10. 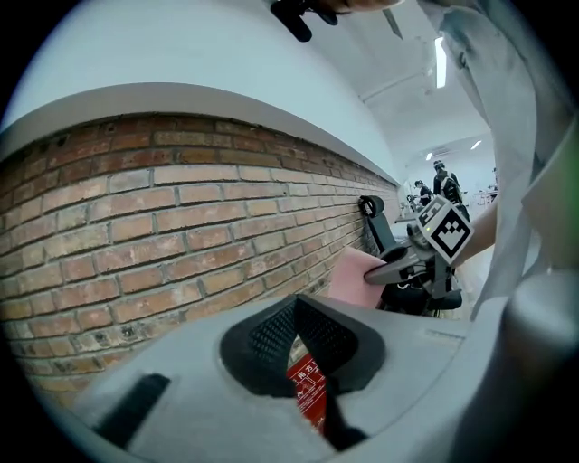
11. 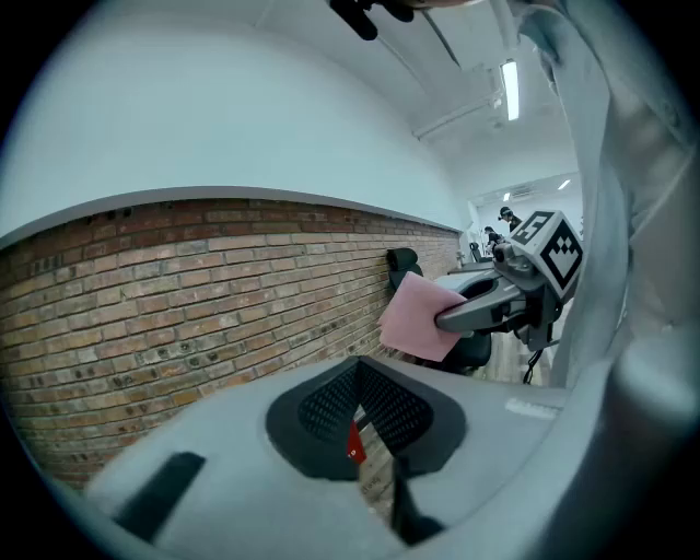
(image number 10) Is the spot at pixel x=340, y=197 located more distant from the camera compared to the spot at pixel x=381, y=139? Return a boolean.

False

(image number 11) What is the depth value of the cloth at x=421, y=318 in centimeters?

19.6

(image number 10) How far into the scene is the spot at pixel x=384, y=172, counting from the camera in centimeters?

133.2

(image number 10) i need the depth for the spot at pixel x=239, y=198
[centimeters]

38.5

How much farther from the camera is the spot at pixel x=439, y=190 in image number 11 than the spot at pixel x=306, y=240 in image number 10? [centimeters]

153.8

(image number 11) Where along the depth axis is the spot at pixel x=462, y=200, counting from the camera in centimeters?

299.4

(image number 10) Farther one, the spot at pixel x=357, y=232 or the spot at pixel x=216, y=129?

spot at pixel x=357, y=232

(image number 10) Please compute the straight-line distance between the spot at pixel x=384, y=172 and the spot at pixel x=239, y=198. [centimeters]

164.5

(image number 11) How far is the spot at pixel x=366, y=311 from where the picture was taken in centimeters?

103.8

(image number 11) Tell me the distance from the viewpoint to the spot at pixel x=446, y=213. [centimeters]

216.2

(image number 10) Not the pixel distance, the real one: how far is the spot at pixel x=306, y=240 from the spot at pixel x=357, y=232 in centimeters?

50.8

